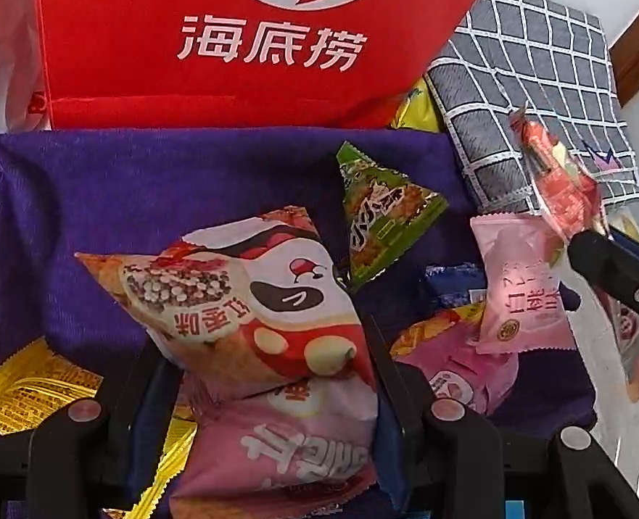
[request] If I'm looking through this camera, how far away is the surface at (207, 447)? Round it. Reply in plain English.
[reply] Looks like 9 cm.
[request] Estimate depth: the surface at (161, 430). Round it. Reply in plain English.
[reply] It's roughly 9 cm from the lens.
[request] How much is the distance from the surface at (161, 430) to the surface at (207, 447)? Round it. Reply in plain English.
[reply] I'd say 1 cm.
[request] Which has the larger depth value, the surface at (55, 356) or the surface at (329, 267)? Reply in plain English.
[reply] the surface at (55, 356)
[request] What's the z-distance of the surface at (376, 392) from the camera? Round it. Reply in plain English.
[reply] Roughly 9 cm from the viewpoint.
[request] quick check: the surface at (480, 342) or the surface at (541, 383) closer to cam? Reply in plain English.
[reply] The surface at (480, 342), I think.
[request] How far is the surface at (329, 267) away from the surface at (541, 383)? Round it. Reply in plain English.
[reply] Estimated: 23 cm.
